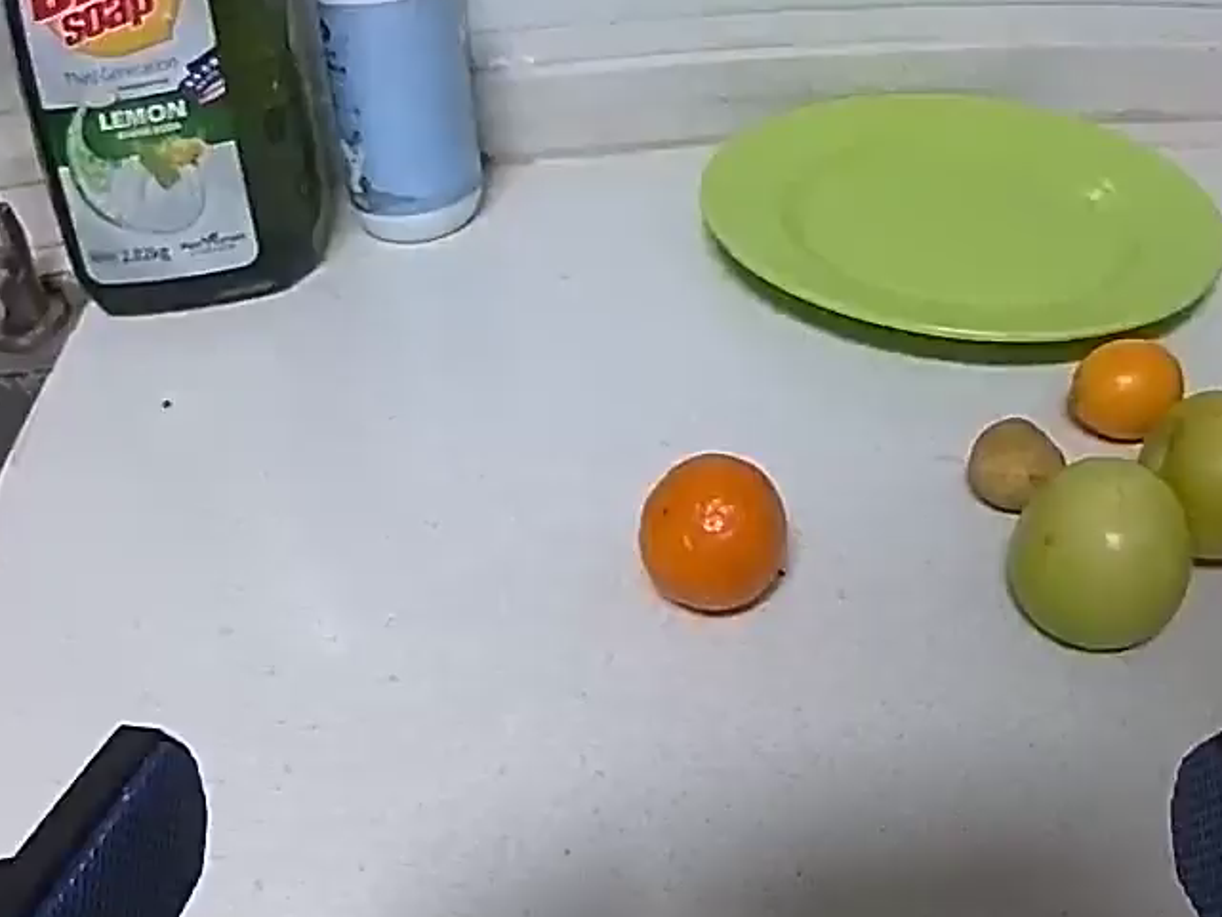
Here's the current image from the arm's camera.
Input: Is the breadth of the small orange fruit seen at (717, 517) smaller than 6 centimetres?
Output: Yes
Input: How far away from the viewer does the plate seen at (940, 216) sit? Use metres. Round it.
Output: Looks like 0.48 metres.
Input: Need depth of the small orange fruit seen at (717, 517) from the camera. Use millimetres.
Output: Maybe 295 millimetres.
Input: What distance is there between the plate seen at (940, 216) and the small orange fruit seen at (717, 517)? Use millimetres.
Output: 239 millimetres
